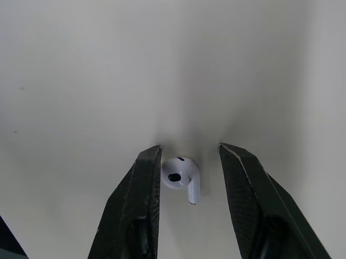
Input: Give me the range from the camera to the spot at <204, 13>.
(A) 3.2 inches (B) 2.1 inches
Output: A
Input: Give me the range from the camera to the loose bud at <180, 177>.
(A) 2.1 inches (B) 4.1 inches
Output: B
Input: Give me the range from the camera to the spot at <185, 198>.
(A) 1.8 inches (B) 4.4 inches (C) 6.8 inches (D) 2.8 inches
Output: B
Input: Give me the range from the camera to the spot at <276, 50>.
(A) 1.5 inches (B) 0.7 inches (C) 3.3 inches (D) 0.3 inches
Output: C
Input: Give me the range from the camera to the spot at <123, 202>.
(A) 5.5 inches (B) 1.2 inches (C) 2.5 inches (D) 0.5 inches
Output: C
